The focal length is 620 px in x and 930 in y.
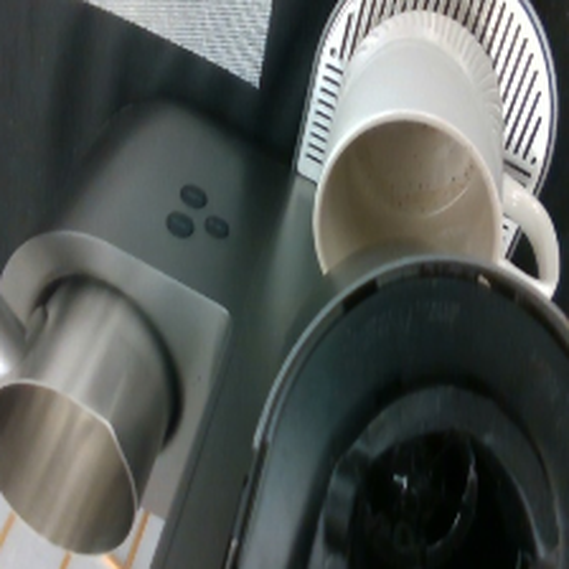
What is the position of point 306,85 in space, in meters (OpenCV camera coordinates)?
(0.008, -0.089, 0.417)

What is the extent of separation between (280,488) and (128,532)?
8.07 inches

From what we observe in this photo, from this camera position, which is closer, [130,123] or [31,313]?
[31,313]

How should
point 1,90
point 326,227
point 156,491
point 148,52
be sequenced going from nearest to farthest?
point 326,227
point 156,491
point 148,52
point 1,90

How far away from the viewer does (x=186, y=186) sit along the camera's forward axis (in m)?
0.386

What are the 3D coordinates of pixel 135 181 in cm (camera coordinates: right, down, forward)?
(-9.5, -4.1, 37.5)

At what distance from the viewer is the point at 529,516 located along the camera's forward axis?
0.163 metres

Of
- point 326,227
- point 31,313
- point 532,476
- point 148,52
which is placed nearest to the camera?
point 532,476

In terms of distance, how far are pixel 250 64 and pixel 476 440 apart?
302 millimetres

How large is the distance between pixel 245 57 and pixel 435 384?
29.6cm

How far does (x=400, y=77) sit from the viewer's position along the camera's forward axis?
12.64 inches

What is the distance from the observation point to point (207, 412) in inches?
11.80

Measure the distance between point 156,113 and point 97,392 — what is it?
0.508 feet

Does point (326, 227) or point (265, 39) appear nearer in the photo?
point (326, 227)

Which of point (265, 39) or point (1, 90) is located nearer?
point (265, 39)

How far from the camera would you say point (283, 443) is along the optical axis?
0.168 m

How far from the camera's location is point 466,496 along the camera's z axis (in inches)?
7.99

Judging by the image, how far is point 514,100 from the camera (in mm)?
370

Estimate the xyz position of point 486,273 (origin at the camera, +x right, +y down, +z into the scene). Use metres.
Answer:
(0.051, -0.002, 0.166)

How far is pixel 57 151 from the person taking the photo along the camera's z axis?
49.2cm

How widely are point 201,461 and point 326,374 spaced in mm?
132

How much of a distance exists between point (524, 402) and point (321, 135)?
0.863ft

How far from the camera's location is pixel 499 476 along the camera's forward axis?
169mm
